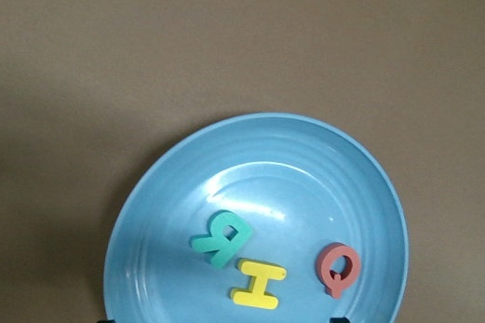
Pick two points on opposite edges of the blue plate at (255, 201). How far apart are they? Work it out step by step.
Real size ≈ 19.4 cm
Edges: (105, 263), (408, 263)
Size in pixels = 408 − 105 = 303 px
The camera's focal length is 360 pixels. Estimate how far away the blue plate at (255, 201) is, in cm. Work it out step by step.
Distance = focal length × real size ÷ size in pixels = 360 × 19.4 ÷ 303 = 23.0 cm
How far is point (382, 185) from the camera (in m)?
0.238
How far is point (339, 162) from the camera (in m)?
0.238
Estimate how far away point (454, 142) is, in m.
0.279
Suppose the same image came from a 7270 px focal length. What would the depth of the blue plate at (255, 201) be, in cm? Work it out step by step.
Distance = focal length × real size ÷ size in pixels = 7270 × 19.4 ÷ 303 = 465.5 cm
